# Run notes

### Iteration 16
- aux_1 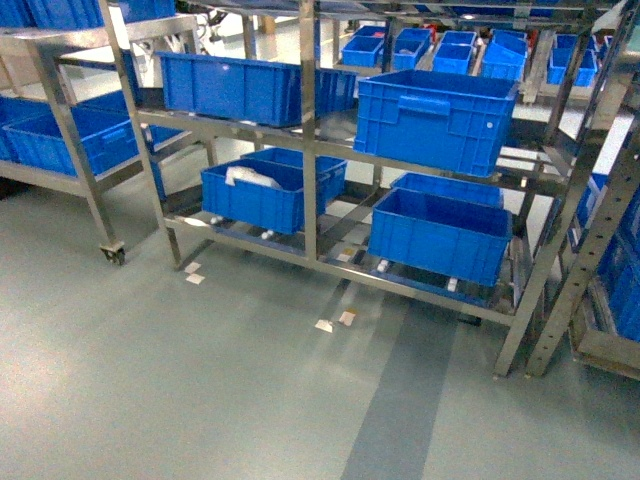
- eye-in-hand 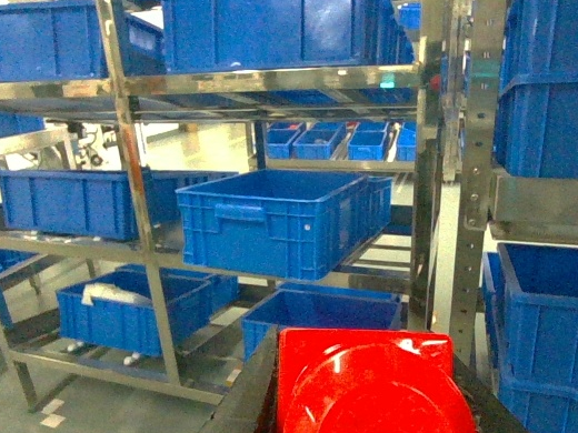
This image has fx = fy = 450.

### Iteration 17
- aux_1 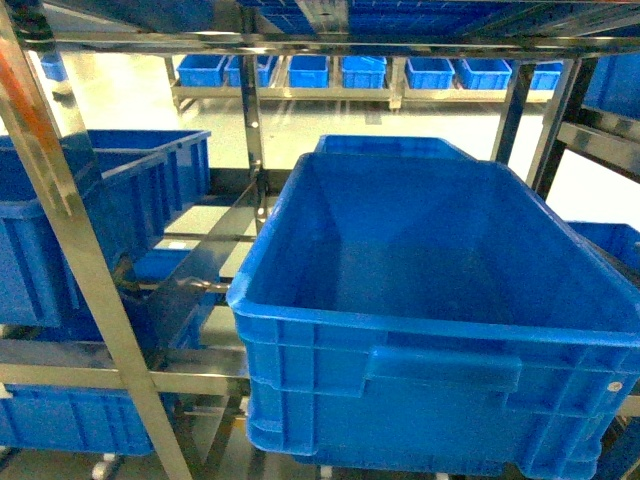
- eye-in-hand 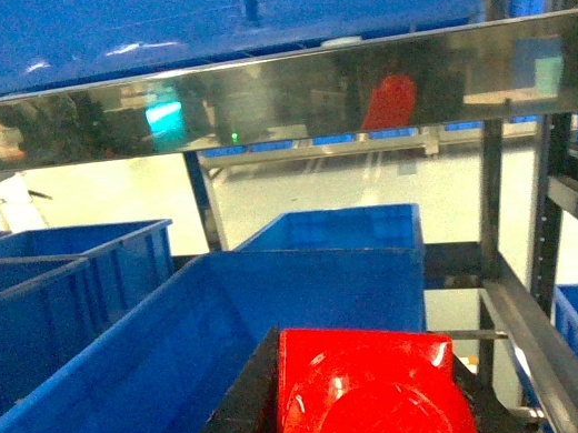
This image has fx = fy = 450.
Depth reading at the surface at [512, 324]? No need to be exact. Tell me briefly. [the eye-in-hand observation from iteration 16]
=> 0.81 meters from the camera.
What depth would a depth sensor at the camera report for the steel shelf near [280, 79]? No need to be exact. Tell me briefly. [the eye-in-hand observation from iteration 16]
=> Approximately 0.87 meters.
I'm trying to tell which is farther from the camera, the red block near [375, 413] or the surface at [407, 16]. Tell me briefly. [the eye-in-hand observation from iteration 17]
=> Farther: the surface at [407, 16]
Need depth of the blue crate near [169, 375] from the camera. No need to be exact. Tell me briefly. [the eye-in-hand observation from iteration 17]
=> Approximately 0.56 meters.
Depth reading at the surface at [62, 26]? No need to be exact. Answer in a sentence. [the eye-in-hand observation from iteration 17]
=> Its depth is about 0.30 meters.
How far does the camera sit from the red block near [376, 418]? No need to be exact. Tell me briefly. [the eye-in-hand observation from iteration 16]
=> 0.06 meters.
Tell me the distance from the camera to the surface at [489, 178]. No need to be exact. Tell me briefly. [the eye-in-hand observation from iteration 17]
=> Looks like 0.91 meters.
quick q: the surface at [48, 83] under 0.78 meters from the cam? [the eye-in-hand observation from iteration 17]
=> yes
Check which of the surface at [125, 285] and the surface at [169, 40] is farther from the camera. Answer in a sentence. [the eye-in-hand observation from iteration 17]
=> The surface at [125, 285] is deeper.
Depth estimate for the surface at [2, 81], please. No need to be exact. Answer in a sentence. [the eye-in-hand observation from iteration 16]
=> The depth is 1.22 meters.
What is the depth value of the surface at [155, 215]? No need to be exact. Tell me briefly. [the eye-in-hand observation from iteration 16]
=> Around 1.14 meters.
